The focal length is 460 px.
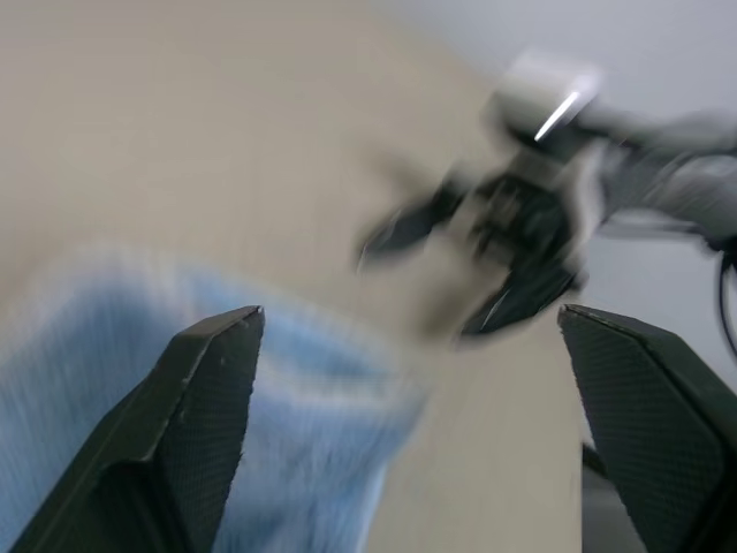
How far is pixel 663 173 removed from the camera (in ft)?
0.89

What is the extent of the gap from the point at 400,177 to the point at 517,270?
0.14 meters

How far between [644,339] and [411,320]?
191 millimetres

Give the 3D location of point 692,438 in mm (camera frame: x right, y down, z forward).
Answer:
(44, 22, 62)

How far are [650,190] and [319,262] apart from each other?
20.9 centimetres

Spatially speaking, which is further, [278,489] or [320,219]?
[320,219]

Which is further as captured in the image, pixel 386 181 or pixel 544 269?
pixel 386 181

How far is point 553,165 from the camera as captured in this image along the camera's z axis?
0.24 metres

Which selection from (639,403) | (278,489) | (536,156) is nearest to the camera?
(639,403)

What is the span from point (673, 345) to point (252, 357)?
3.13 inches

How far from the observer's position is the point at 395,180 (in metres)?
0.35

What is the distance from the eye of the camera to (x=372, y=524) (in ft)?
0.58

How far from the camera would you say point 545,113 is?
0.21 metres

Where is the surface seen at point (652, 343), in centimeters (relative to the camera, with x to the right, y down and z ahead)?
(4.6, 1.1, 7.3)

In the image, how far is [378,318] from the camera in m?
0.25

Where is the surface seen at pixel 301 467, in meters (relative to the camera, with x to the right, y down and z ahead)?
(-0.026, 0.073, 0.174)

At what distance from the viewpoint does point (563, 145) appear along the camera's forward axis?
232 mm

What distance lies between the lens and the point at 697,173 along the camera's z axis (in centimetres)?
26.8

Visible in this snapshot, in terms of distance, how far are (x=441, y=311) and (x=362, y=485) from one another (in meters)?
0.12

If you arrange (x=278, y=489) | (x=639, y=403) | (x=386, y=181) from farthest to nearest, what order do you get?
(x=386, y=181)
(x=278, y=489)
(x=639, y=403)

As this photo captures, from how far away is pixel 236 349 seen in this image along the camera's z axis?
0.09 meters

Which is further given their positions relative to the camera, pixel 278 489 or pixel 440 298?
pixel 440 298

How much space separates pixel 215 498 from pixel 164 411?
22 millimetres
